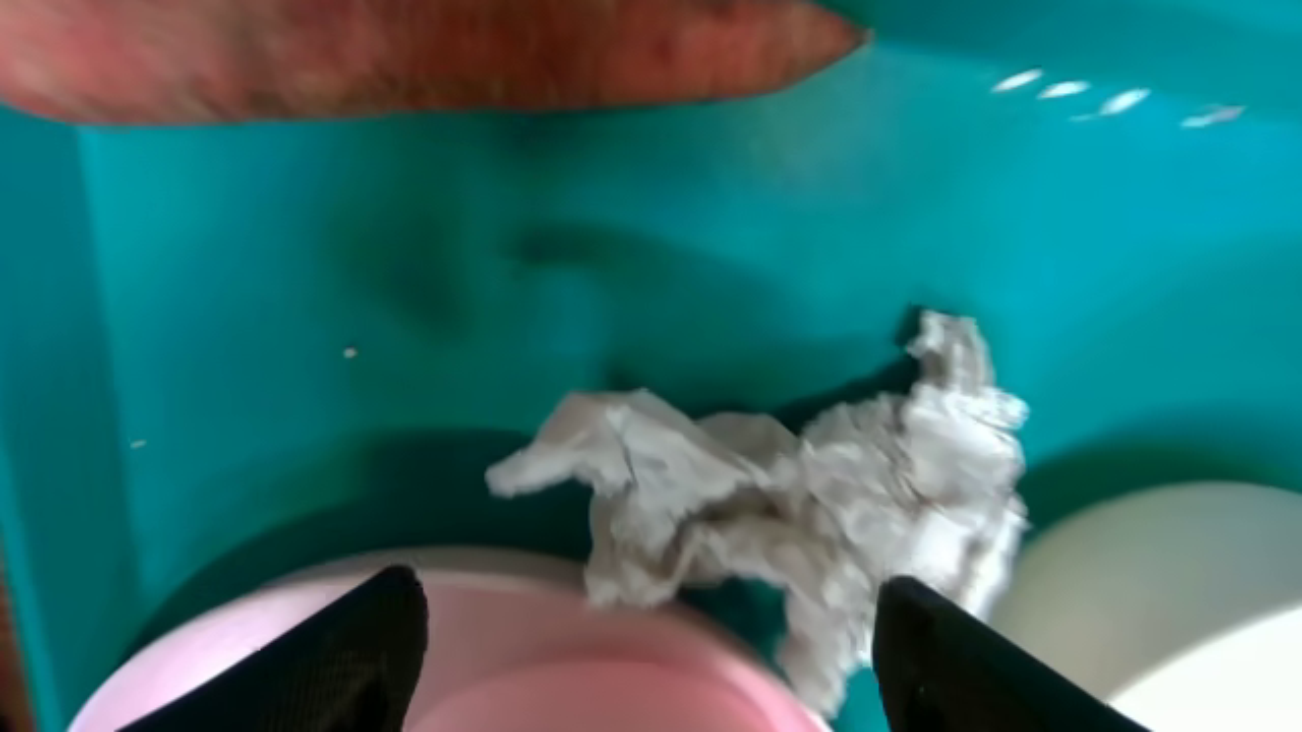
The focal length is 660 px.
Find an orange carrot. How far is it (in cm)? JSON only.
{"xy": [409, 51], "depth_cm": 8.7}
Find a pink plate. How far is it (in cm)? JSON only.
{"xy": [572, 661], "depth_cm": 12.8}
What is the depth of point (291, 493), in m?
0.14
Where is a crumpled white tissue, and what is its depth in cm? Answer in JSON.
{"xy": [814, 489], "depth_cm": 11.2}
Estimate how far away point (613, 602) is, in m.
0.12
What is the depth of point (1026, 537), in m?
0.14
